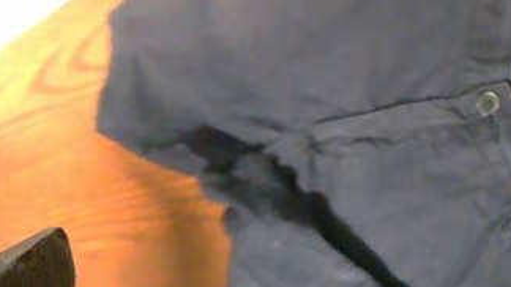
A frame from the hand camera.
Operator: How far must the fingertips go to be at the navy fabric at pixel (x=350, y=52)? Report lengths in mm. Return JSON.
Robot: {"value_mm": 377}
